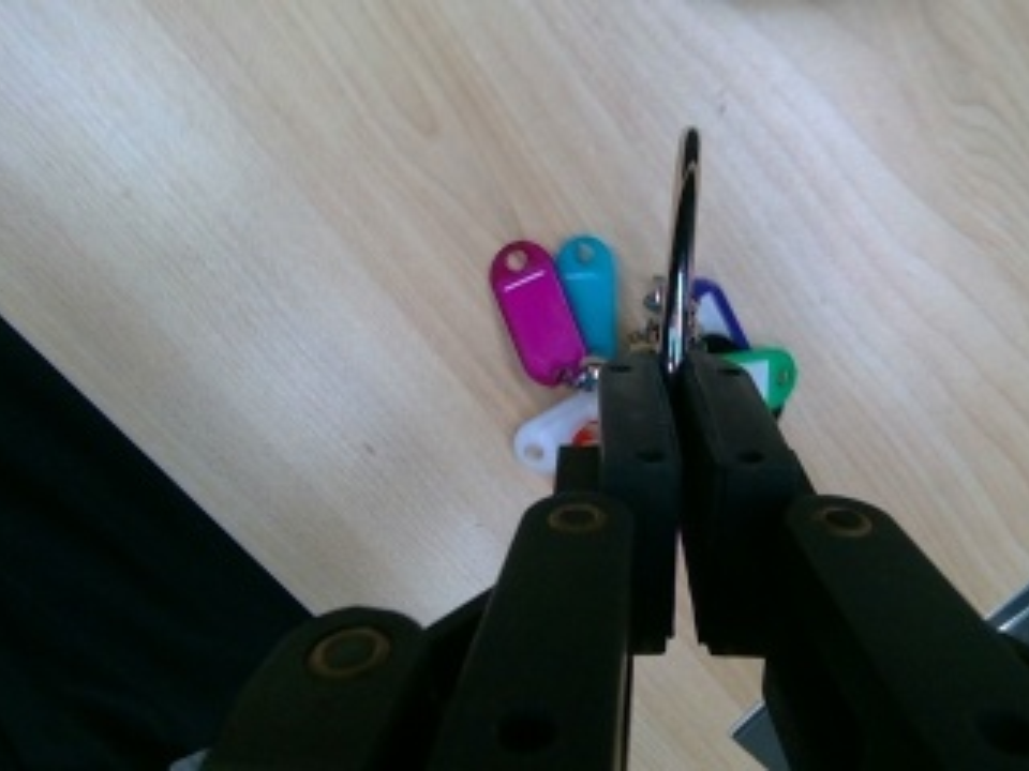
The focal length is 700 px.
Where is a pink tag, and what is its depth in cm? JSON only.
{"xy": [538, 313], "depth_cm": 21.9}
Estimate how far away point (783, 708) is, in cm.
7.6
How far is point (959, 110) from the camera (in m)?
0.241
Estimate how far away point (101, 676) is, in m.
0.238
